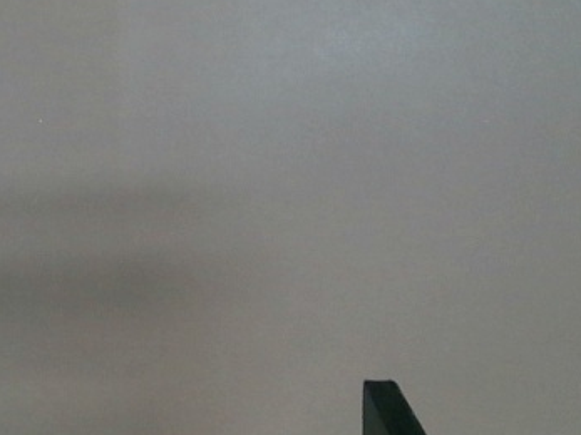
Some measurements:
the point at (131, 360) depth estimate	0.674 meters
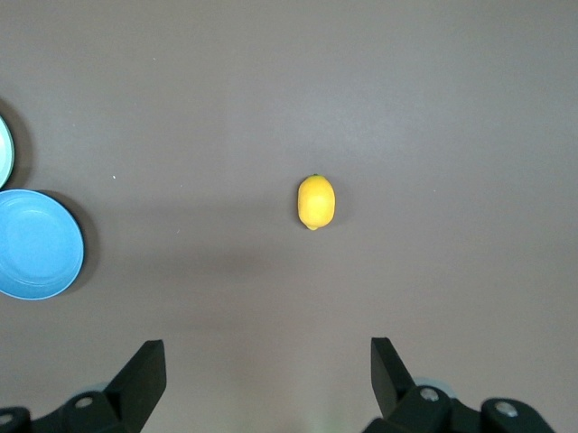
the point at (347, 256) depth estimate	0.625 meters
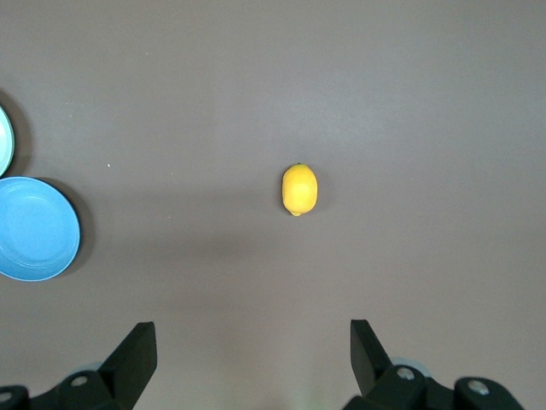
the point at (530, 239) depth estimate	0.622 meters
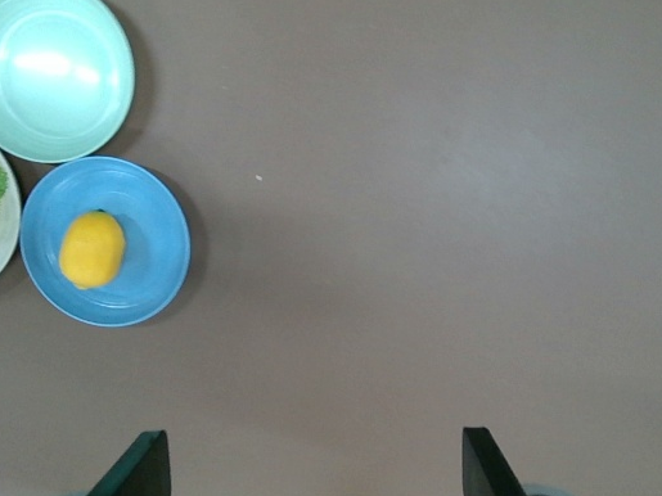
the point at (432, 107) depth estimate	0.554 meters
